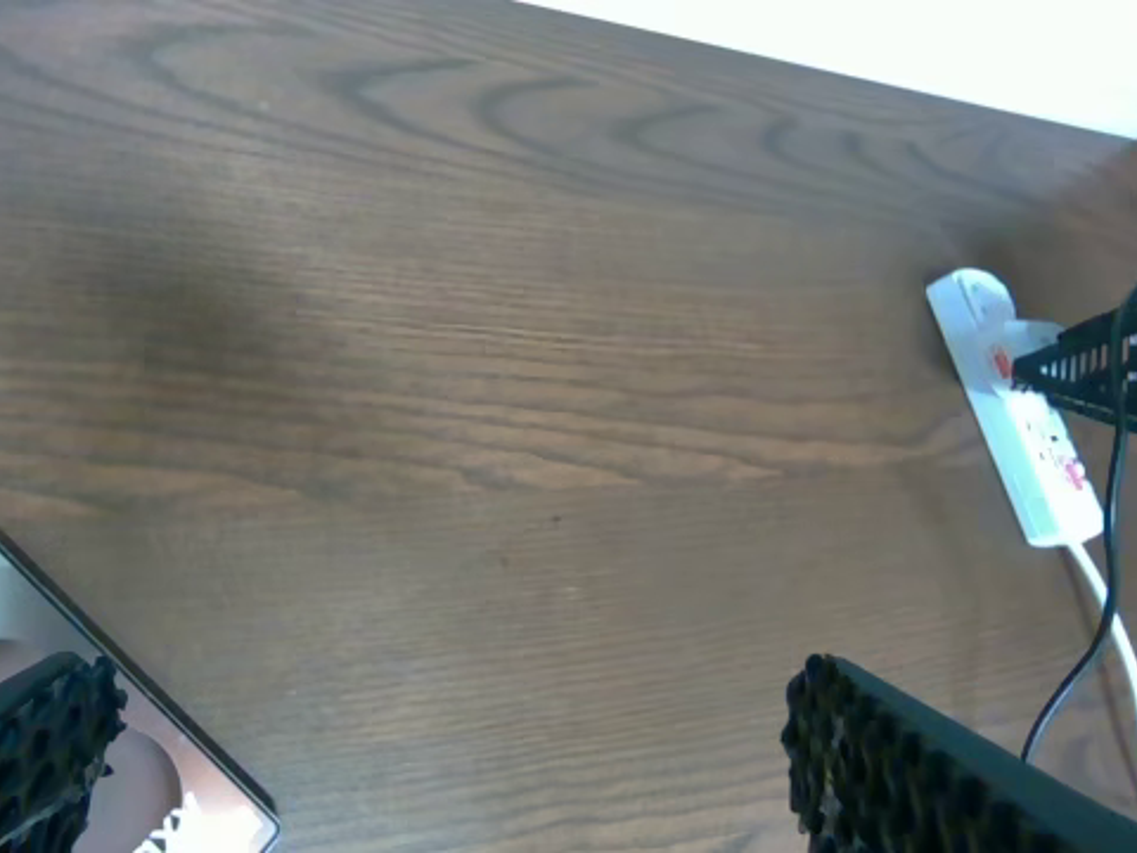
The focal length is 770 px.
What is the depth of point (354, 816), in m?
0.313
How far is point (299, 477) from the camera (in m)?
0.356
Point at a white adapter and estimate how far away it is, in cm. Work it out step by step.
Pixel: (1041, 465)
Edges: (976, 270), (1085, 538)
Apparent size = sqrt((1085 - 976)^2 + (538 - 270)^2) = 289 px
Physical size: about 20.2 cm
Distance = focal length * physical size / apparent size = 770 * 20.2 / 289 = 53.8 cm
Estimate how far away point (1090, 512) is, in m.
0.518
